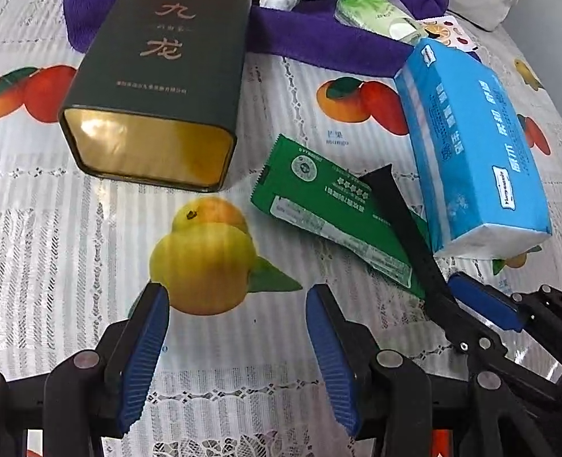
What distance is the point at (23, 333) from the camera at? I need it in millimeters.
131 mm
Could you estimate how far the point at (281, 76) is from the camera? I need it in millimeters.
236 mm
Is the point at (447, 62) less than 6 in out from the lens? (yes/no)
no
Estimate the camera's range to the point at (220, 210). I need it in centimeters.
18.7 cm
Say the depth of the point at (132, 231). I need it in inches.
6.7 in
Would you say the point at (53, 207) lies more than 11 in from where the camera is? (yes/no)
no
